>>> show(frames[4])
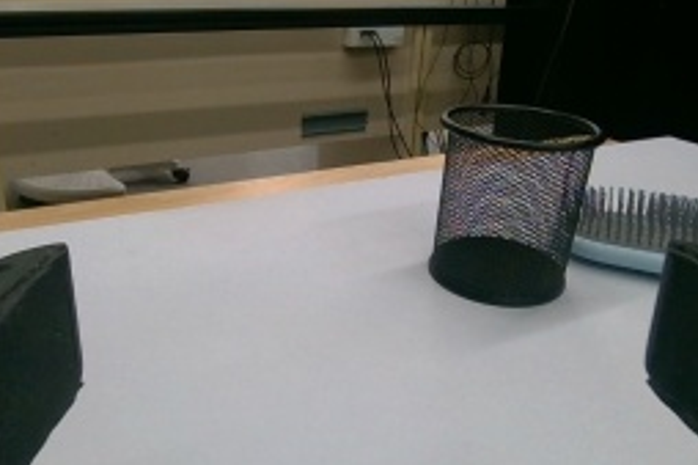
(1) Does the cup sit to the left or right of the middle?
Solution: right
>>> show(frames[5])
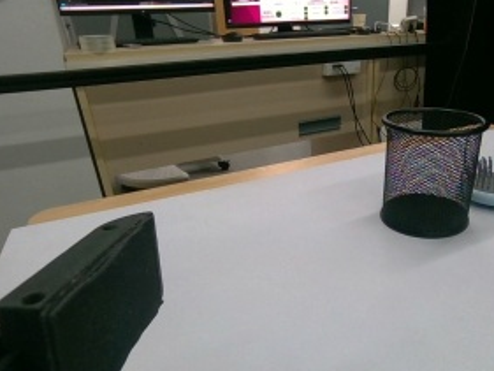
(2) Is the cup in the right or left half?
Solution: right
